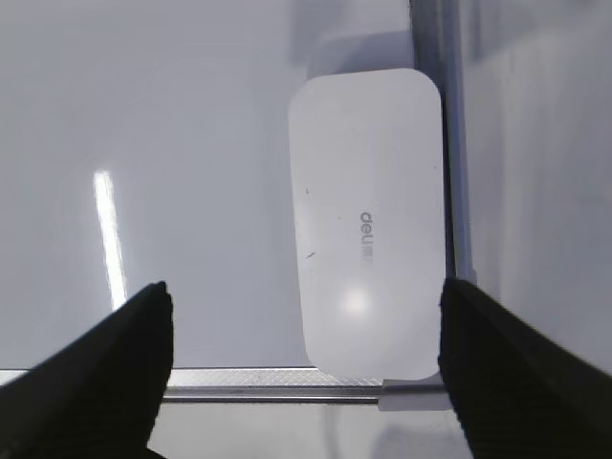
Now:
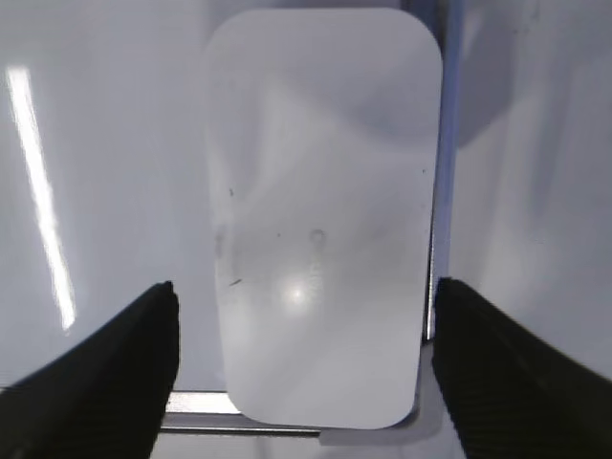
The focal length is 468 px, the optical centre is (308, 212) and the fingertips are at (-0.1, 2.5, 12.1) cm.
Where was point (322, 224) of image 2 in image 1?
[367, 207]
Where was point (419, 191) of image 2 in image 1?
[432, 181]
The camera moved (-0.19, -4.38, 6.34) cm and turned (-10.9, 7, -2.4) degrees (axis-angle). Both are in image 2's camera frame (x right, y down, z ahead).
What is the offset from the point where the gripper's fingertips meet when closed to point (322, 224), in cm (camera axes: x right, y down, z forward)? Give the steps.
Same point in image 1: (367, 207)
Lens distortion: small
Without the rotation = (367, 207) rotated by (10.9, -7, 2.4) degrees = (312, 118)
Shift in y = 118 - 224 = -106 px
Pixels from centre = 118 - 212 = -94 px
Depth = (focal length * move down - pixels from centre * move ahead) / shift = (468 * (-4.38) - (-94) * 6.34) / (-106) = (-2049.84 - (-595.96)) / (-106) = -1453.88 / (-106) = 13.7 cm
Right of the camera = (x - centre x) * depth / focal length = (322 - 308) * 13.7 / 468 = 0.4 cm
Down from the camera = (y - centre y) * depth / focal length = (224 - 212) * 13.7 / 468 = 0.4 cm
Offset = (right, down, depth) - fingertips = (0.4, 0.4, 13.7) - (-0.1, 2.5, 12.1) = (0.5, -2.1, 1.6) cm
Would closing now pinch that exact spot? no
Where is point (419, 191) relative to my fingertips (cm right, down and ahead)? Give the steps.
Same point in image 1: (432, 181)
Lens distortion: small
Without the rotation = (432, 181) rotated by (10.9, -7, 2.4) degrees = (378, 95)
Shift in y = 95 - 191 = -96 px
Pixels from centre = 95 - 212 = -117 px
Depth = (focal length * move down - pixels from centre * move ahead) / shift = (468 * (-4.38) - (-117) * 6.34) / (-96) = (-2049.84 - (-741.78)) / (-96) = -1308.06 / (-96) = 13.6 cm
Right of the camera = (x - centre x) * depth / focal length = (419 - 308) * 13.6 / 468 = 3.2 cm
Down from the camera = (y - centre y) * depth / focal length = (191 - 212) * 13.6 / 468 = -0.6 cm
Offset = (right, down, depth) - fingertips = (3.2, -0.6, 13.6) - (-0.1, 2.5, 12.1) = (3.3, -3.1, 1.5) cm
Would closing now pinch that exact spot? no
